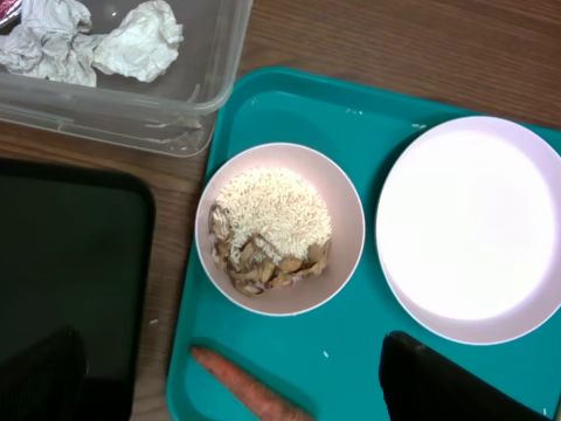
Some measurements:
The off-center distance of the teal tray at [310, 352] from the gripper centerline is 62 mm to the right.
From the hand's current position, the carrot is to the right.
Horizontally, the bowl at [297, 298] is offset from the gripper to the right.
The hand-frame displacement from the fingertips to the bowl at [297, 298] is 46 mm to the right, 107 mm down and 151 mm forward.
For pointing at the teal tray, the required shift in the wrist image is down.
